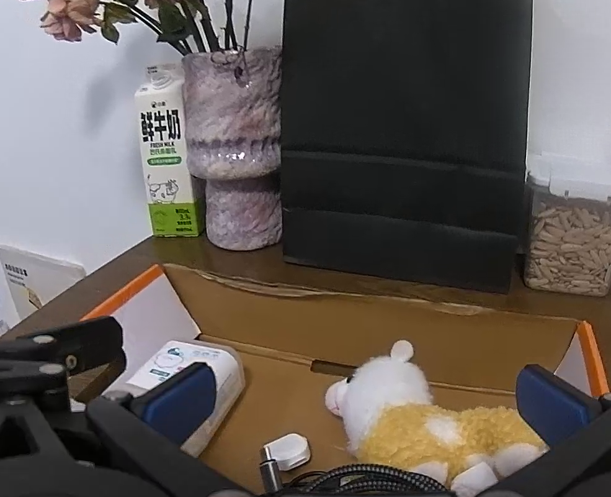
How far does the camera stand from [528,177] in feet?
1.30

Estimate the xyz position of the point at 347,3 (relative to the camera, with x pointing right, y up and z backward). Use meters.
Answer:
(0.035, 0.239, -0.406)

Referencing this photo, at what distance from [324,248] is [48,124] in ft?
2.25

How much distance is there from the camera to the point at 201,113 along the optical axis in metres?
0.50

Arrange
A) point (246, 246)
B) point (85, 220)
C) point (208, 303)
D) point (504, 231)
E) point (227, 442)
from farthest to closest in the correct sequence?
point (85, 220), point (246, 246), point (504, 231), point (208, 303), point (227, 442)

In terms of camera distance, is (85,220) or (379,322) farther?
(85,220)

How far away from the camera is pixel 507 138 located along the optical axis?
1.250ft

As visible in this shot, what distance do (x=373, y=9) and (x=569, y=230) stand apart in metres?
0.29

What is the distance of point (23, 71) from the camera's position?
80.4cm

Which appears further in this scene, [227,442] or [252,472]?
[227,442]

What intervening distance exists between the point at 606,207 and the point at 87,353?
431mm

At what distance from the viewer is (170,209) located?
0.61m

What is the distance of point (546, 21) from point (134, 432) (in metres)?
0.53

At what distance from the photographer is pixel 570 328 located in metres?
0.26

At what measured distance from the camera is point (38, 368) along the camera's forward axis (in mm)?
107

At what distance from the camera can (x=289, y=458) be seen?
0.26m

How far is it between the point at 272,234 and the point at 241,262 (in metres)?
0.06

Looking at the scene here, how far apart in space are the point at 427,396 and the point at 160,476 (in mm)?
215

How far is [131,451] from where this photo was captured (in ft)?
0.23

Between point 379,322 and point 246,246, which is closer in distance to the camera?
point 379,322

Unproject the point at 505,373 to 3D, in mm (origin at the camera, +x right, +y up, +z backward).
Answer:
(139, -88, -294)

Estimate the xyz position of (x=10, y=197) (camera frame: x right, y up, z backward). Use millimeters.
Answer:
(-742, 128, -978)

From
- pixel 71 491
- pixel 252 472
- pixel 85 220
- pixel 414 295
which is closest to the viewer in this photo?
pixel 71 491
